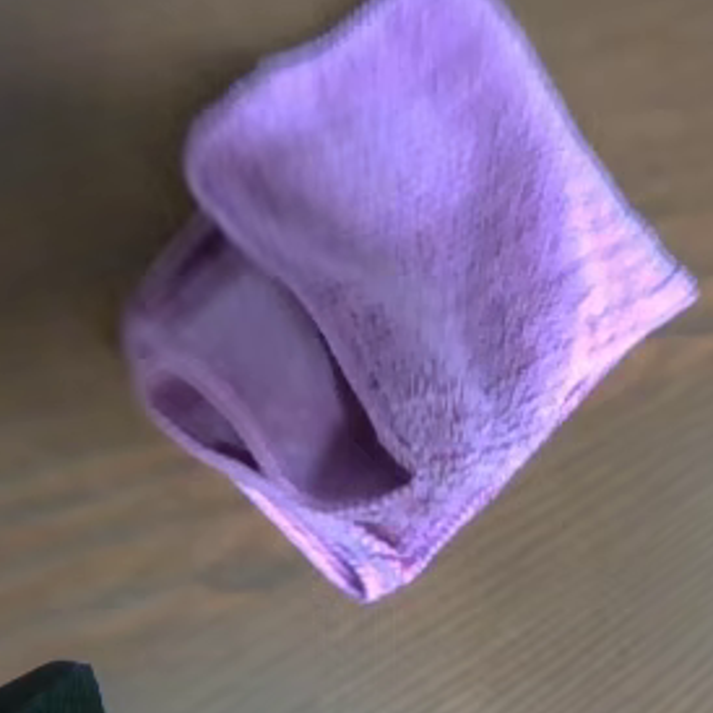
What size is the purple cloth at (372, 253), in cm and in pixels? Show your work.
Physical span ≈ 11.6 cm
Edges: (221, 102), (551, 431)
Apparent span = √((551 - 221)² + (431 - 102)²) = 466 px
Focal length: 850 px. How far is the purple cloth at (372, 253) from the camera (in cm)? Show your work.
Depth = focal length · physical span / apparent span = 850 · 11.6 / 466 = 21.2 cm
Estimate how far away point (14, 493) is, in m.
0.202
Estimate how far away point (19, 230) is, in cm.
21.4
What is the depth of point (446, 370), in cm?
18.9
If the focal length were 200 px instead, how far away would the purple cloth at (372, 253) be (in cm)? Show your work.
Depth = focal length · physical span / apparent span = 200 · 11.6 / 466 = 5.0 cm
